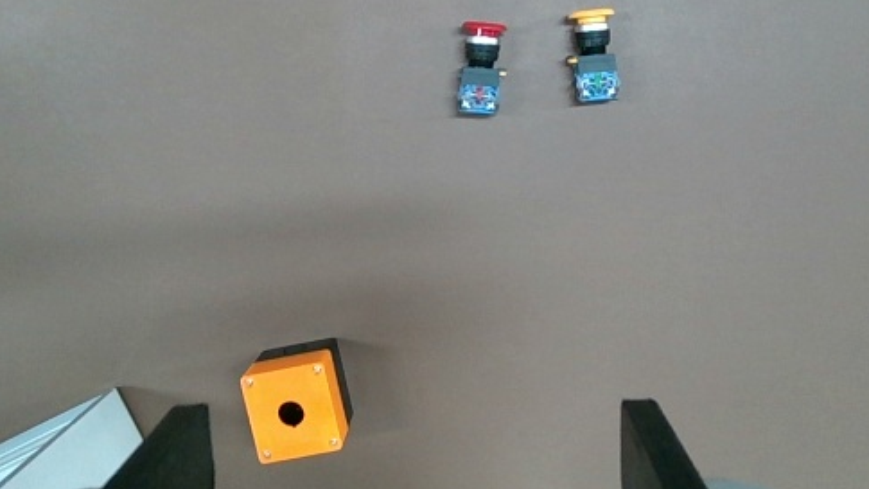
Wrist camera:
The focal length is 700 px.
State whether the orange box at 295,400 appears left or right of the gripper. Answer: left
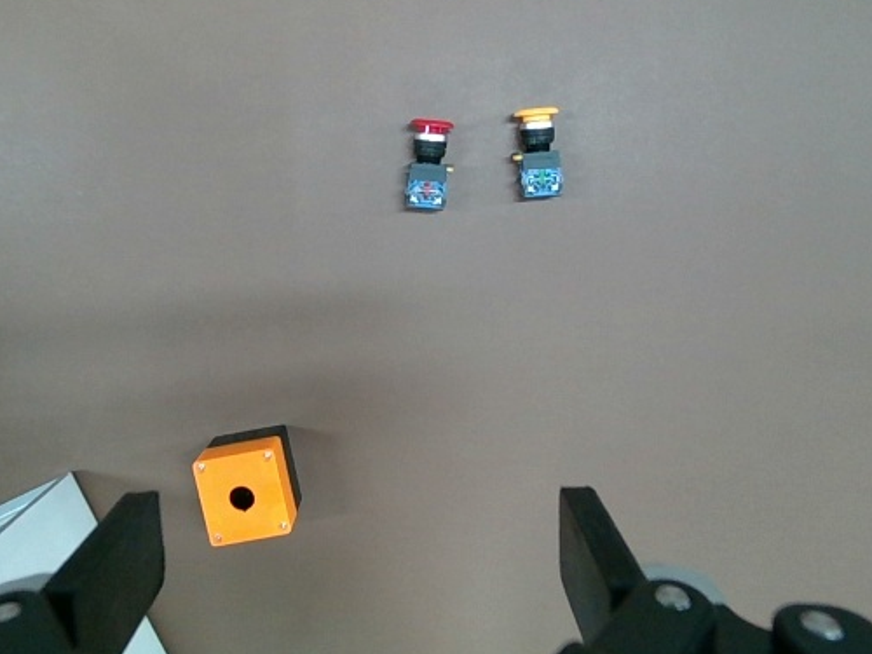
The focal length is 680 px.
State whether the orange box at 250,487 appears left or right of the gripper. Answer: left
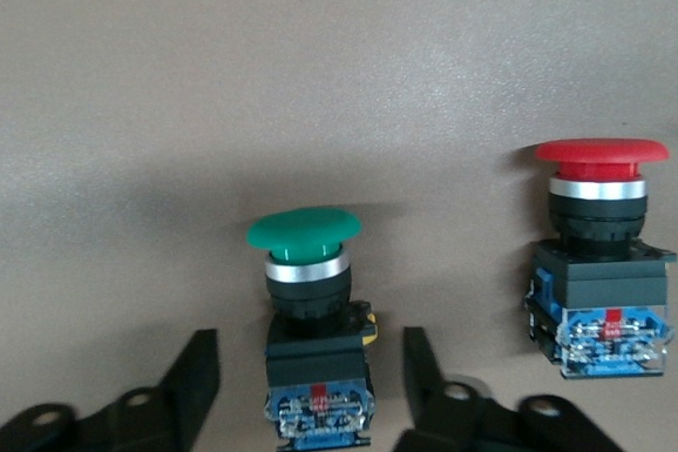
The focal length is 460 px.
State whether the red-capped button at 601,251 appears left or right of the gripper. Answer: right
